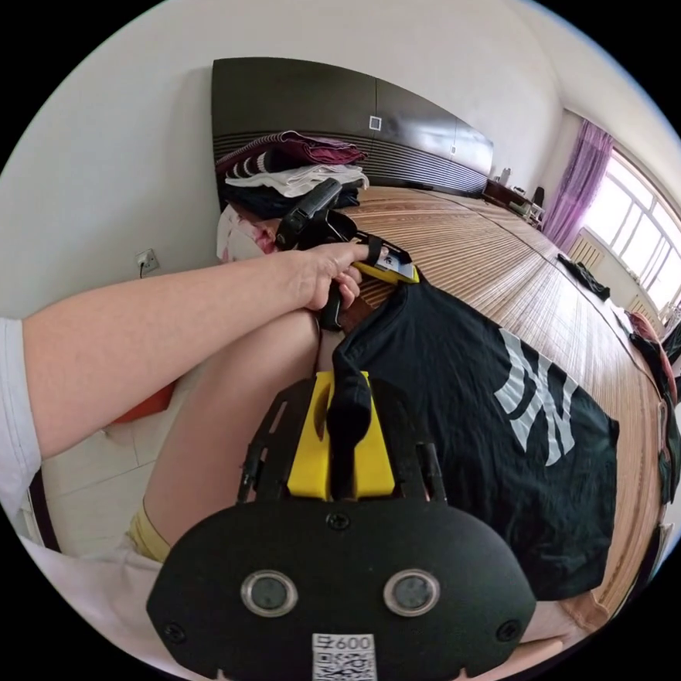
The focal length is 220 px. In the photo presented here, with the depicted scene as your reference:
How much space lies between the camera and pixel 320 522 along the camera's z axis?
0.138ft

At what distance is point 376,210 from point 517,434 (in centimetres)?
78.1

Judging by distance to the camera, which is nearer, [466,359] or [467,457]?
[467,457]

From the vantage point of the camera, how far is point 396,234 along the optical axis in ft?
1.954

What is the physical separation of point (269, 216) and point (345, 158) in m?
0.319

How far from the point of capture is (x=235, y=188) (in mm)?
665

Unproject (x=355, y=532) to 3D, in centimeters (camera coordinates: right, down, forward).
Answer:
(0.4, 4.6, 4.0)

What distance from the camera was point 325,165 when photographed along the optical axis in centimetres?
52.3

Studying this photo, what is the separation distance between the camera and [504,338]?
0.348 metres

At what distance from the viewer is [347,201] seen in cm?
68.4

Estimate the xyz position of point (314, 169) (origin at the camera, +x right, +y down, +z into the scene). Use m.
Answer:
(-0.074, -0.485, 0.507)

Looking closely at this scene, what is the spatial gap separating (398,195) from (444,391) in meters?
1.110

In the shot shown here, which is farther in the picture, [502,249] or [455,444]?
[502,249]

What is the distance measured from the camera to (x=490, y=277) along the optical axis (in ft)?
1.779

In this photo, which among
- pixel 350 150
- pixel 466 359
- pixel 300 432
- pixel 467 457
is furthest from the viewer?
pixel 350 150

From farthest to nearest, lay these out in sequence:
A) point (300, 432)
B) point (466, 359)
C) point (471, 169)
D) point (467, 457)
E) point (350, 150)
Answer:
point (471, 169) → point (350, 150) → point (466, 359) → point (467, 457) → point (300, 432)

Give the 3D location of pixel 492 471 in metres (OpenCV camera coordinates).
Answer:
(0.192, 0.163, 0.203)

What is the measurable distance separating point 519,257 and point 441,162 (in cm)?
122.4

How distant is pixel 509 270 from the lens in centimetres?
61.5

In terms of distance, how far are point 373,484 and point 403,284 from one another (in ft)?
1.147

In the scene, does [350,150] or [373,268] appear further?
[350,150]

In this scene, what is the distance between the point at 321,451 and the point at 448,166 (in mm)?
2220

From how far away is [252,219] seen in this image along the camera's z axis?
1.926 ft
